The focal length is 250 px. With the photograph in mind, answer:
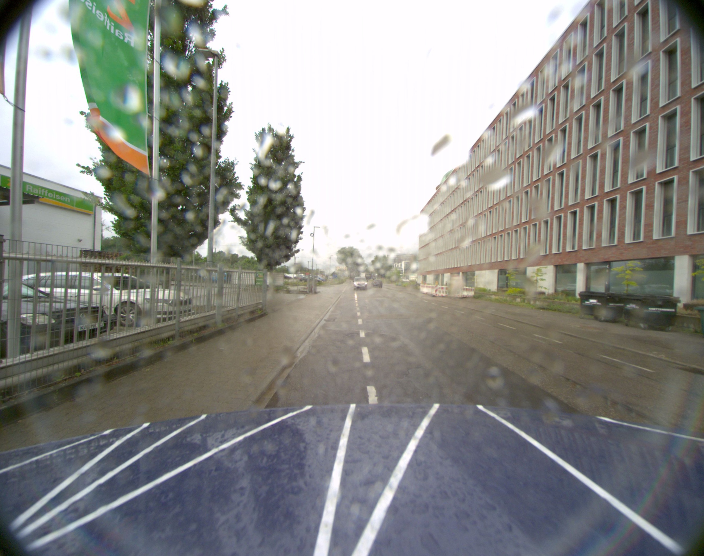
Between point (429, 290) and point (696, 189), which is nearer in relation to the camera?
point (696, 189)

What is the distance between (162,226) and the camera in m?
8.66

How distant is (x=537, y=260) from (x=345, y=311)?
61.7ft

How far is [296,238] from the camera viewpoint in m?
21.6

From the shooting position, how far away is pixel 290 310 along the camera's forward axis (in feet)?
38.3

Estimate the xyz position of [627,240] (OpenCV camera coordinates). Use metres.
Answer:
(15.61, -2.30, 14.07)

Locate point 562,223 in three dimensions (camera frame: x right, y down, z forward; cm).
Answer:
(1630, -447, 1928)

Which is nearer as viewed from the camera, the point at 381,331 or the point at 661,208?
the point at 381,331

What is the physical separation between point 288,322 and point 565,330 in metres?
10.8

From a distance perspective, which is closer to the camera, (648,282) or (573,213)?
(648,282)

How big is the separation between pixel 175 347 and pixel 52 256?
25.4 m

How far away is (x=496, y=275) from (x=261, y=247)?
25.4 meters

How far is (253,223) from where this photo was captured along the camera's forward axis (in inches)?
823

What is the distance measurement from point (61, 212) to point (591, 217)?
1573 inches

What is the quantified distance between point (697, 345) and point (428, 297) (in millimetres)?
19061

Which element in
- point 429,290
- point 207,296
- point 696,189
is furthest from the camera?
point 429,290

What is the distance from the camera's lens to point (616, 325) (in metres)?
10.9

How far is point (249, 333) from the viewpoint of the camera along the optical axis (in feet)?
23.0

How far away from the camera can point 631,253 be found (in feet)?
45.6

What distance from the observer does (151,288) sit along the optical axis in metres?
4.38

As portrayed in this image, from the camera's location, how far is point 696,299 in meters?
11.1

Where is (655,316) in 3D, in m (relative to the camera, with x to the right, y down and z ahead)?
(11.00, 1.32, 9.01)

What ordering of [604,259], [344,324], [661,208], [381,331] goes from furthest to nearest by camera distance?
1. [604,259]
2. [661,208]
3. [344,324]
4. [381,331]
